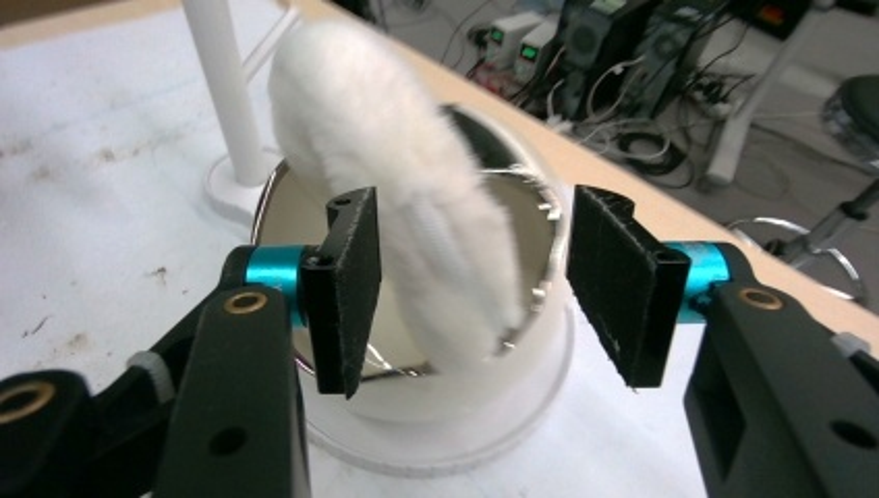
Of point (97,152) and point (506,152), point (97,152) is lower.
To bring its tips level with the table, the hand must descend 0.132 metres.
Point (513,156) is 0.117 metres above the table.
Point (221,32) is 0.111 metres above the table.
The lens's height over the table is 0.221 metres.
